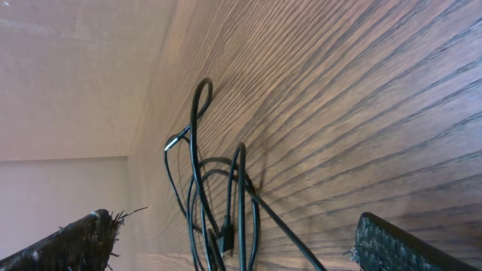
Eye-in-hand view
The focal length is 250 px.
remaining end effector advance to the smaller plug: 111 millimetres.
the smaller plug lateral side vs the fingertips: Left.
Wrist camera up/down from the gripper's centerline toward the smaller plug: Down.
